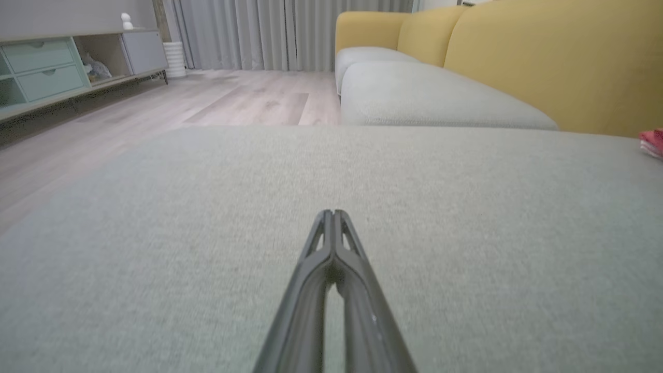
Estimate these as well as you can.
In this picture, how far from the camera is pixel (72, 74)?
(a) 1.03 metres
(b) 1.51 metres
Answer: (b)
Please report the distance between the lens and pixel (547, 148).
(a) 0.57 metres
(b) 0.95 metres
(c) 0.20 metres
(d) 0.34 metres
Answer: (d)
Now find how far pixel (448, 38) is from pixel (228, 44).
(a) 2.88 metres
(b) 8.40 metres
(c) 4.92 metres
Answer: (a)
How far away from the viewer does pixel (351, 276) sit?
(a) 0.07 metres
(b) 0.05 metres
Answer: (a)
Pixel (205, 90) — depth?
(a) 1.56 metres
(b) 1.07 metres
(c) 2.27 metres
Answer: (c)
